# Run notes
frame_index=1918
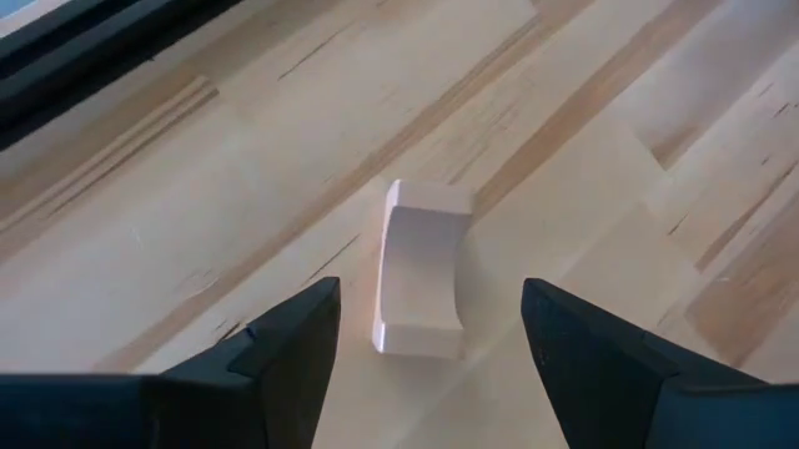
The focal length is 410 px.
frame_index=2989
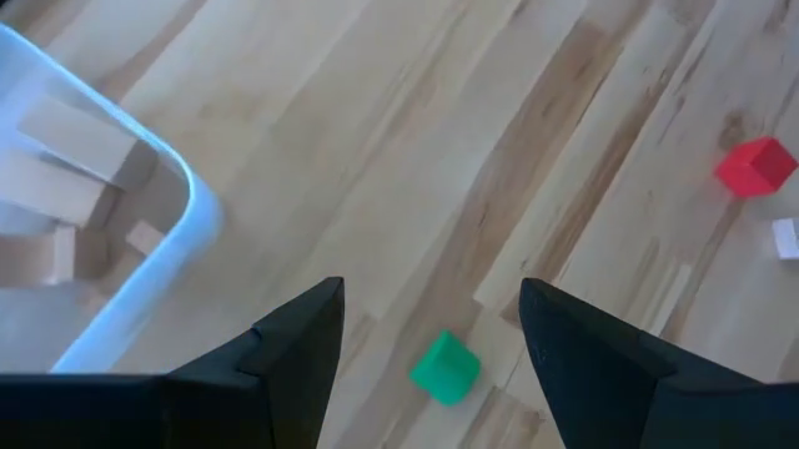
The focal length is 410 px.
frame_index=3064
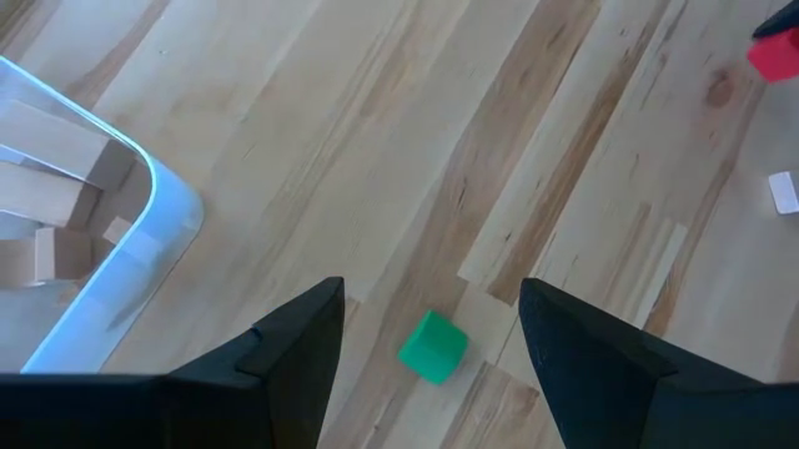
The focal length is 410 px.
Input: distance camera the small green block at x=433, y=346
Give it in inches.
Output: Looks like 10.0 in.
